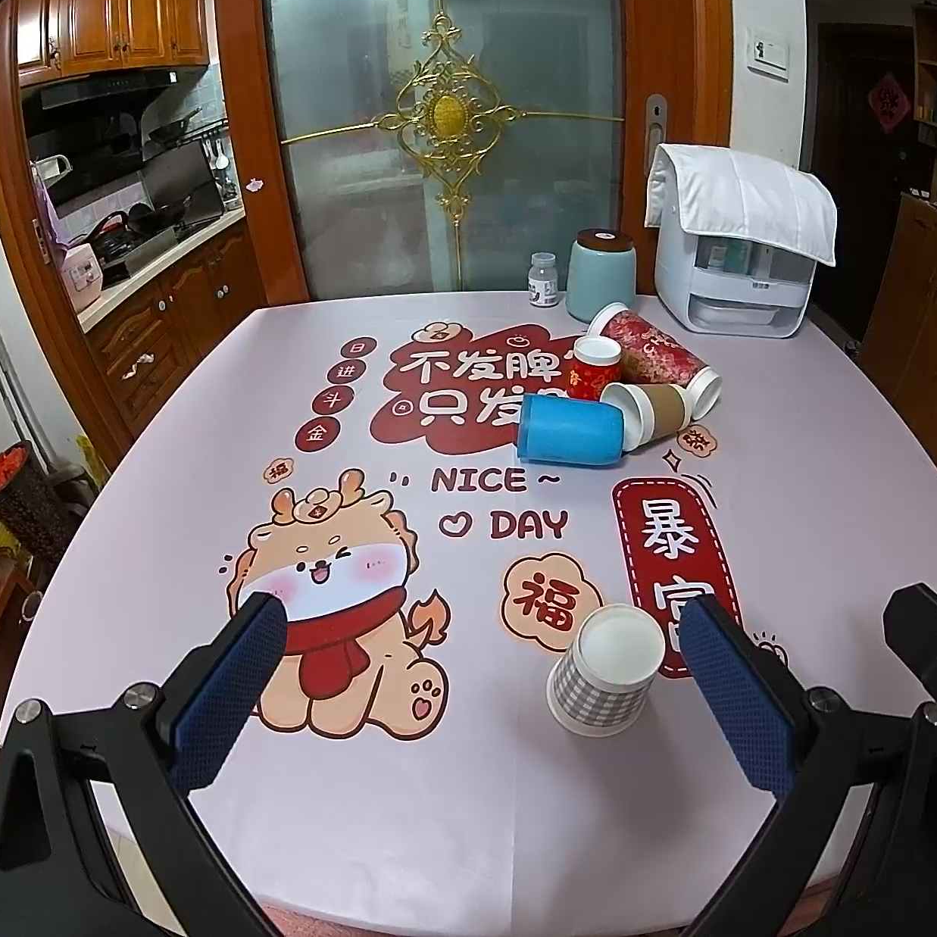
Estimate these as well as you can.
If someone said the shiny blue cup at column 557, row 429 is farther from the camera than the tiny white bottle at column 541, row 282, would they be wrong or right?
wrong
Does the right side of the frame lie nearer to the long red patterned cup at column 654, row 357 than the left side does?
yes
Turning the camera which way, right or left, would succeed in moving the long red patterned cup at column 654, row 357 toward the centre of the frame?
right
